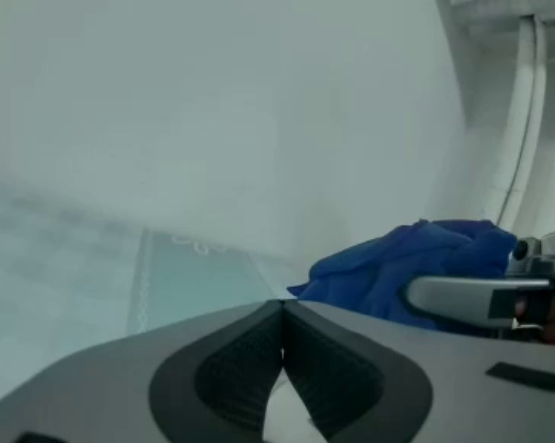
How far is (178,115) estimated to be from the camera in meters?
0.464

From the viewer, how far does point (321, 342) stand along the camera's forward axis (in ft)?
0.259

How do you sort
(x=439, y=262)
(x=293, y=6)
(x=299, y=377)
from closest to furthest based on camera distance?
(x=299, y=377) < (x=439, y=262) < (x=293, y=6)

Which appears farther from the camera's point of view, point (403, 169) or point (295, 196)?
point (403, 169)

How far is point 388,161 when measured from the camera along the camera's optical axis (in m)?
0.745

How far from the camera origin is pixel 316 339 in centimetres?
8.1

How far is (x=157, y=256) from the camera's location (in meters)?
0.429

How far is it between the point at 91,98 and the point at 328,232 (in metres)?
0.734

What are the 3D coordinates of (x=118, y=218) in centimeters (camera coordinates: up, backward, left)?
(-0.2, -48.1, 36.8)

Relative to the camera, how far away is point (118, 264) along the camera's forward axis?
0.356 meters

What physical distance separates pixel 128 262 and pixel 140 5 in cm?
55.0

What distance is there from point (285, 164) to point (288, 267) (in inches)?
11.23

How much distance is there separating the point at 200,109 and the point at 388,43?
65.4 centimetres

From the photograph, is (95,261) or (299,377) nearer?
(299,377)

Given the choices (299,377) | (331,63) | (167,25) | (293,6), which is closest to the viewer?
(299,377)

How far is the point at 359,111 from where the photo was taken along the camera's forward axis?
0.632 metres

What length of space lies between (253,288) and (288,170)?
318mm

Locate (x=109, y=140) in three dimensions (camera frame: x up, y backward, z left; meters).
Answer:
(0.168, -0.424, 0.372)

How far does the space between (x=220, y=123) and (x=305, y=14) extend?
386 millimetres

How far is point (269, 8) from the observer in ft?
1.424

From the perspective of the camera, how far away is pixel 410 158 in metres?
0.782

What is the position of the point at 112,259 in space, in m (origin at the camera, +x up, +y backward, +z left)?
(-0.074, -0.358, 0.285)
